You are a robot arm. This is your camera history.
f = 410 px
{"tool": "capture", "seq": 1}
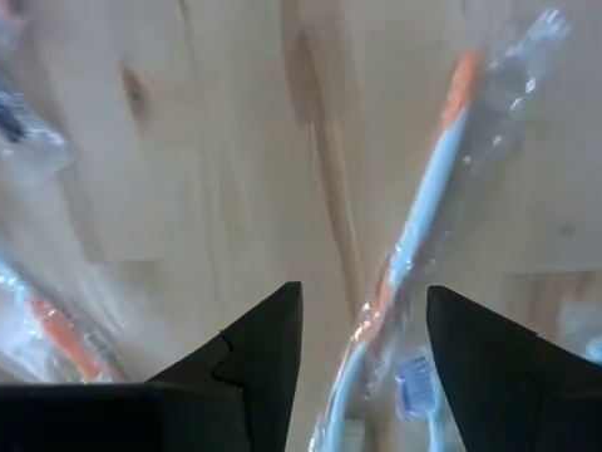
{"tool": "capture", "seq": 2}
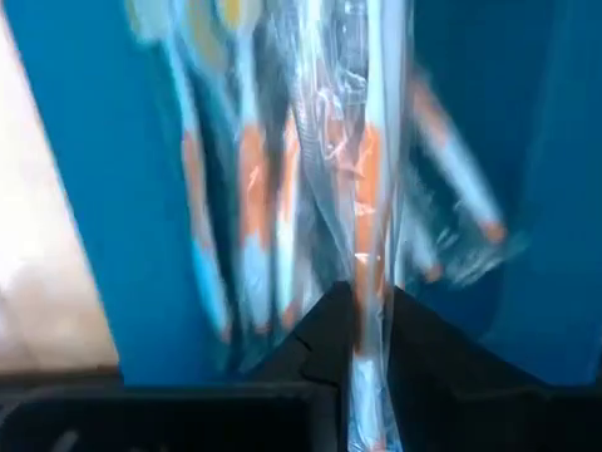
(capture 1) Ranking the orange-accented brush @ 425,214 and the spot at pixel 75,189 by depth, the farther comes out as the spot at pixel 75,189.
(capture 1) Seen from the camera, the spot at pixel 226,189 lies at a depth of 16.1 centimeters.
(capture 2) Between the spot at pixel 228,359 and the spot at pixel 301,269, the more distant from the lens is the spot at pixel 228,359.
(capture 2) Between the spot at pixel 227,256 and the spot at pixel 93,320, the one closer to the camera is the spot at pixel 227,256.
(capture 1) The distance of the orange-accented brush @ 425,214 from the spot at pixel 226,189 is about 7.6 centimeters.
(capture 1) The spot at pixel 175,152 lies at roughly 16.1 centimeters from the camera.
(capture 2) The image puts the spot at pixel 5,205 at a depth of 20.6 centimeters.
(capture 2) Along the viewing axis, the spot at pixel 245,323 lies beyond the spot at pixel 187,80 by 4.3 centimeters.
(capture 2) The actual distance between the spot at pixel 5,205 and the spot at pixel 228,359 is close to 13.2 centimeters.
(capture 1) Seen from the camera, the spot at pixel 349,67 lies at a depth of 13.6 centimeters.
